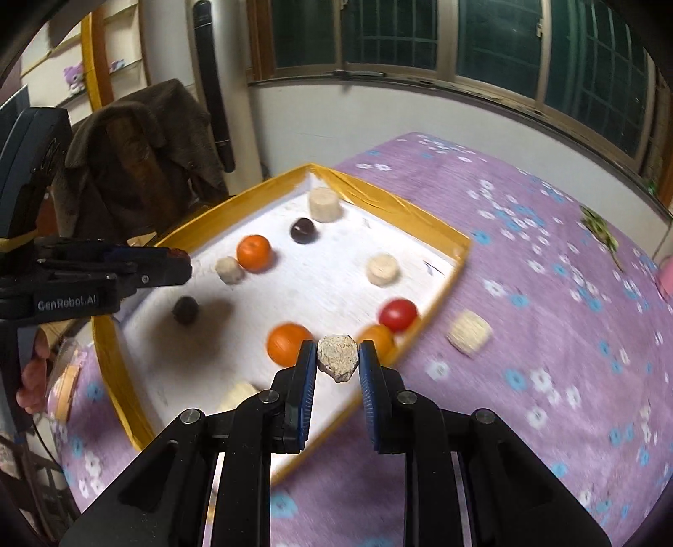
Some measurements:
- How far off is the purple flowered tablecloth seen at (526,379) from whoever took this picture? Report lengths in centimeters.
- 16.3 cm
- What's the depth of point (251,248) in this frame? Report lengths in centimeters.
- 22.8 cm
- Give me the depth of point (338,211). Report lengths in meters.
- 0.289 m
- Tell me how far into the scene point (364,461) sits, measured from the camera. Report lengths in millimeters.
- 138 mm
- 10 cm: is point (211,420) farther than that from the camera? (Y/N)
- N
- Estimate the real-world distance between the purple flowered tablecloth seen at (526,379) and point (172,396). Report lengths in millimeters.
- 291 mm
